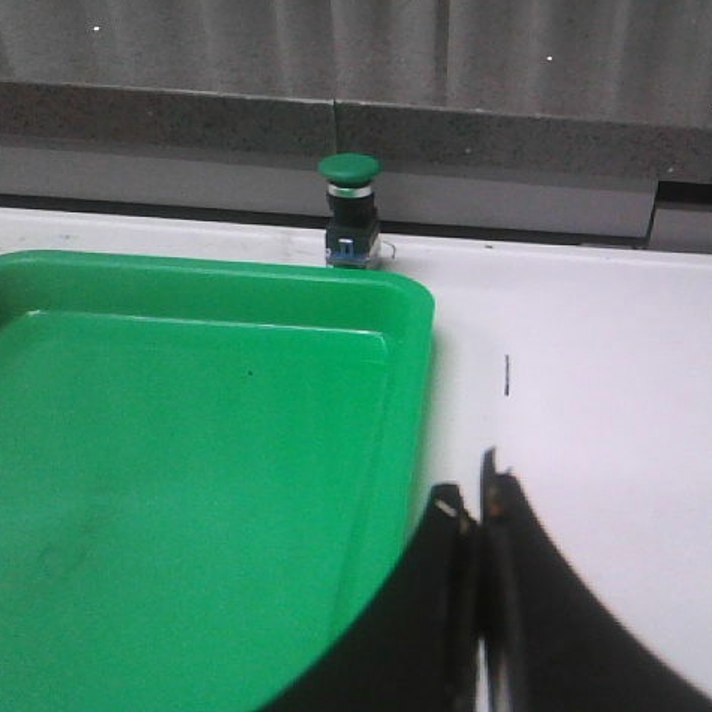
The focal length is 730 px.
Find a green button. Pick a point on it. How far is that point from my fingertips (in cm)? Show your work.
Where the fingertips would meet: at (482, 537), depth ≈ 11.7 cm
Green button: at (346, 169), depth ≈ 44.6 cm
Forward = object depth - fingertip depth = 44.6 - 11.7 = 32.9 cm
Right of the fingertips ≈ -7.4 cm
Down from the fingertips ≈ -13.2 cm
Total distance = √(forward² + right² + down²) = √(32.9² + (-7.4)² + (-13.2)²) = 36.2 cm
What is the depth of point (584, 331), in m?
0.442
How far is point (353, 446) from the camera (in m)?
0.344
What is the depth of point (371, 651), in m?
0.070
